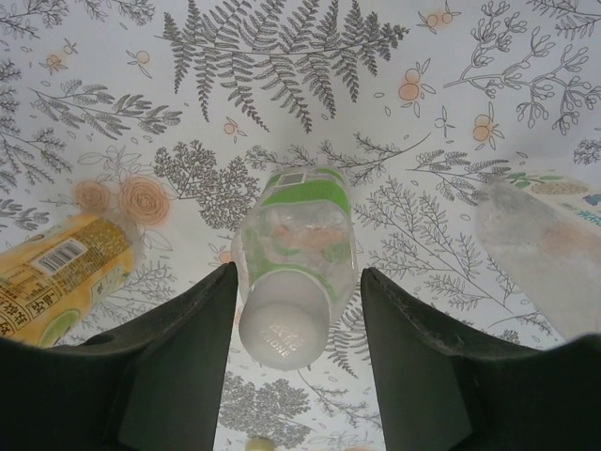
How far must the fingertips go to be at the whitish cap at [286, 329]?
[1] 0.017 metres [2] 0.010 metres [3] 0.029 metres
[3]

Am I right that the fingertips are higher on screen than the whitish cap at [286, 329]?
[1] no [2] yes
[2]

